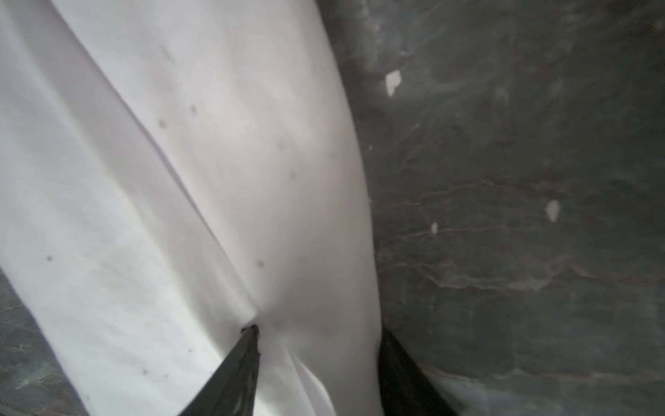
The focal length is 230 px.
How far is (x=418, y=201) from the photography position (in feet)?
0.249

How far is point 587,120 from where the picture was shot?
0.061 metres

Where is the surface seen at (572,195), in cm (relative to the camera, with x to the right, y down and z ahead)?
(7.1, -0.3, 6.7)

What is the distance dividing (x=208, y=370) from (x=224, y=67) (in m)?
0.113

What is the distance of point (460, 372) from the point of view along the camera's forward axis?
9.2 cm

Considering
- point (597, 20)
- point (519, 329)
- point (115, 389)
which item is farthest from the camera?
point (115, 389)

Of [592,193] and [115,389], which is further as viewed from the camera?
[115,389]

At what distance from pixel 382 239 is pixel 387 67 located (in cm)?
5.0

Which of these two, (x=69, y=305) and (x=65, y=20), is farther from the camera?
(x=69, y=305)

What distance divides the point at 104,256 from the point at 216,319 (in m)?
0.048

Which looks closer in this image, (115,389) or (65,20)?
(65,20)

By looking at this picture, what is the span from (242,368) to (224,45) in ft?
0.297

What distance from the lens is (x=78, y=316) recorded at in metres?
0.098

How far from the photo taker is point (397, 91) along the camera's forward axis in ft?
0.223

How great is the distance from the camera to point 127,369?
105mm

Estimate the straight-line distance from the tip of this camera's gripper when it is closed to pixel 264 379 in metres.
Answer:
0.033

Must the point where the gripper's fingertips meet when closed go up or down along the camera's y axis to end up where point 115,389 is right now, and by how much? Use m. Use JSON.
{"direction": "down", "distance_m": 0.029}

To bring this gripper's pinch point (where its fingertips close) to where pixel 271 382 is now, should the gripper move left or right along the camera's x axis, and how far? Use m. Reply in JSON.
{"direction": "left", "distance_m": 0.023}

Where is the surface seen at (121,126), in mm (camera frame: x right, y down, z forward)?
(-66, -25, 76)

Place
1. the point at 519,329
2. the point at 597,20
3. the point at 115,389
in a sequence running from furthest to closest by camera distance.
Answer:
the point at 115,389, the point at 519,329, the point at 597,20

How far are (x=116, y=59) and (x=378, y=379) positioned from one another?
133mm

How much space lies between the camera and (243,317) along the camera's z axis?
9.4 centimetres

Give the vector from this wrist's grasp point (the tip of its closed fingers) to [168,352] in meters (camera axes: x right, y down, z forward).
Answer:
(-0.068, 0.008, 0.006)

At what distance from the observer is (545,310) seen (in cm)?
7.8

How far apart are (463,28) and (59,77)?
121mm

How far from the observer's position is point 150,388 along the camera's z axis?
0.349 feet

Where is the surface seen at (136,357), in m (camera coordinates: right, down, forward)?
(-0.082, 0.061, 0.102)
